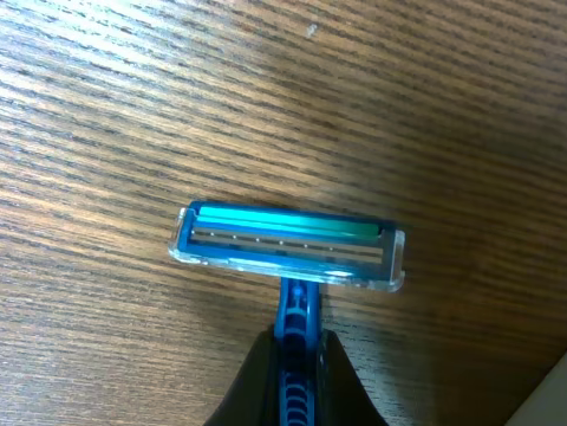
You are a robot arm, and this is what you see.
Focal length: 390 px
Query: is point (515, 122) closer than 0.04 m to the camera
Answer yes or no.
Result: no
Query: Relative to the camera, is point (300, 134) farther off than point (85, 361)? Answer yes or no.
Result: no
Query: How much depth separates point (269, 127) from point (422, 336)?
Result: about 0.026 m
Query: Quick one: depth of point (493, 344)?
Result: about 0.107 m
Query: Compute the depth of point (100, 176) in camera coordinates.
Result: about 0.081 m
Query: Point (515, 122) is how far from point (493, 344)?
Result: about 0.064 m
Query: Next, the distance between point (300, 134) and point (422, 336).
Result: about 0.066 m
